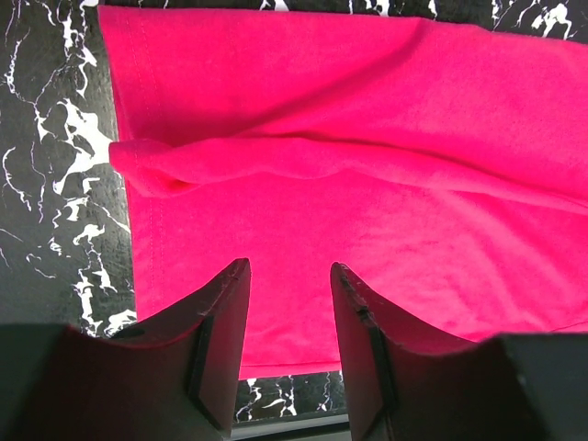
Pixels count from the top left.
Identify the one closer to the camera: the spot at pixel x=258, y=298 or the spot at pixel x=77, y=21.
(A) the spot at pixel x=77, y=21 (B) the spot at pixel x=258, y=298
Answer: A
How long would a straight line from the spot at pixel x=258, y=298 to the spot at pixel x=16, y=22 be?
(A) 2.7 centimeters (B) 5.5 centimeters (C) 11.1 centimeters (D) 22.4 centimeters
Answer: D
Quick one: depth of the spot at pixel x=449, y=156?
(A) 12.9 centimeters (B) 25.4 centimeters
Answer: B
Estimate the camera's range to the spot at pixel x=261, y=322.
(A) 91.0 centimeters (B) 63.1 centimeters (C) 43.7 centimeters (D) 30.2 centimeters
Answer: D
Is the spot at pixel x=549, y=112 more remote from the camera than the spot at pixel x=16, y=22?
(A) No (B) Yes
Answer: B
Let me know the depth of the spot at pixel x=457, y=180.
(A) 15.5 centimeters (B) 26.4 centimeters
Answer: B
